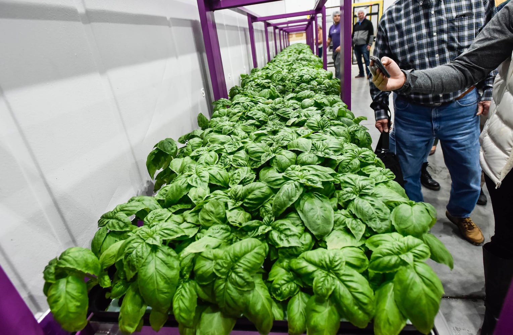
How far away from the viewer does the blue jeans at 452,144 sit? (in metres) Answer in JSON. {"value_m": 2.655}
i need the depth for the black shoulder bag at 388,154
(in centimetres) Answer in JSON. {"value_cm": 259.9}
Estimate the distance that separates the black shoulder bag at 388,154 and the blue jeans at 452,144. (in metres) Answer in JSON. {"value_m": 0.525}
